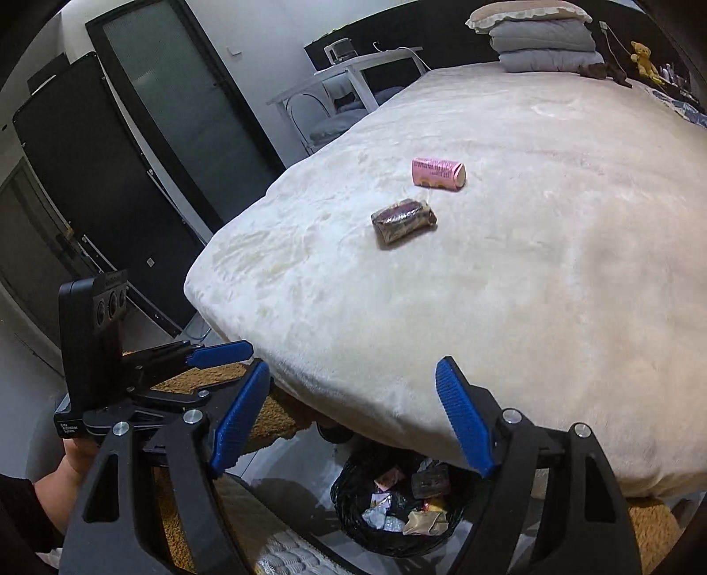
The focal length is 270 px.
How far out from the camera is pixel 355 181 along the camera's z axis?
15.28 inches

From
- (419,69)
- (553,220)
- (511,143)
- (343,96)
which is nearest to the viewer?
(553,220)

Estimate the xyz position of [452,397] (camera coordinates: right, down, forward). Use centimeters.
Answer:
(4.0, 4.1, 9.6)

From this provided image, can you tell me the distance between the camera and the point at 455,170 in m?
0.263

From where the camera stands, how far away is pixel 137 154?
825 millimetres

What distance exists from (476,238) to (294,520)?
0.718 metres

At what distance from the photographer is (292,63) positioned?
58.91 inches

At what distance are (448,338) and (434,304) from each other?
0.031 m

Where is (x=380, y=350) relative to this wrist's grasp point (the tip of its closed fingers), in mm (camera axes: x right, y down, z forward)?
(22, 5, 70)

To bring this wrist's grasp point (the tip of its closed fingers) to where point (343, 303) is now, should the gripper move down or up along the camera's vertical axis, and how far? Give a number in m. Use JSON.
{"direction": "up", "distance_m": 0.028}

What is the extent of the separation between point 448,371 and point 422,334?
0.087 m

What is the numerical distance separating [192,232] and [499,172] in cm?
132.9

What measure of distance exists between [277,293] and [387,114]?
637mm

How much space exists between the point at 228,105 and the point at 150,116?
1.699ft

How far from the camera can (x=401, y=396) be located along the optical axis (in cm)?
17.7

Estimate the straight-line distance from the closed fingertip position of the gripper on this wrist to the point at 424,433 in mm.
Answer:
91

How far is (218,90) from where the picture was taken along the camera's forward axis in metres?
1.176

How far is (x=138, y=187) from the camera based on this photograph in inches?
34.87

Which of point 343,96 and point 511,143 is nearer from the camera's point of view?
point 511,143

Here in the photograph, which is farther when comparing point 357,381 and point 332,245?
point 332,245

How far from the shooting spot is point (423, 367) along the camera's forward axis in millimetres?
177

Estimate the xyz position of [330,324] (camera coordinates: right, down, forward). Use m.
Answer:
(-0.017, 0.026, 0.232)

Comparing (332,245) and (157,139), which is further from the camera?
(157,139)

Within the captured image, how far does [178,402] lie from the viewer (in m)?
0.125

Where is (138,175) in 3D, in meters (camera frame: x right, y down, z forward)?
(-0.962, -0.539, 0.867)

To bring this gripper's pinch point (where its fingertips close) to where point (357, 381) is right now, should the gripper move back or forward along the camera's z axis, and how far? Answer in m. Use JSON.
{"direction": "forward", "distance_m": 0.069}

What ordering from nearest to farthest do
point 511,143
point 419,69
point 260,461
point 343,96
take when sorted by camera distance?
point 511,143 < point 260,461 < point 419,69 < point 343,96
